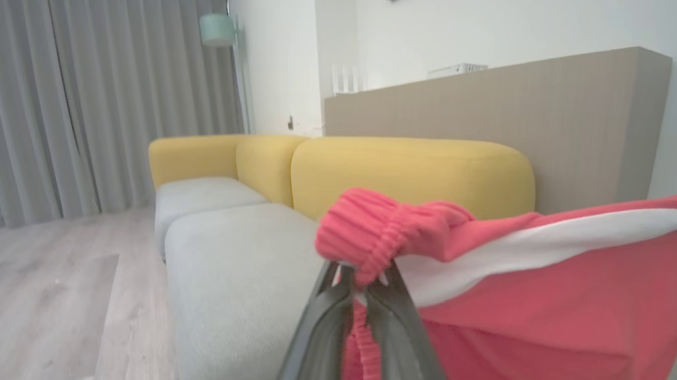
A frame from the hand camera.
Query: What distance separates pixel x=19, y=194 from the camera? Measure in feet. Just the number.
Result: 9.1
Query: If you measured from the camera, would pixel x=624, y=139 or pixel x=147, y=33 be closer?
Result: pixel x=624, y=139
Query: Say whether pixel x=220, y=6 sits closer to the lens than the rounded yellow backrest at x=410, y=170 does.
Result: no
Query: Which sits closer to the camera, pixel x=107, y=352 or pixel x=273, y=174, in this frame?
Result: pixel x=107, y=352
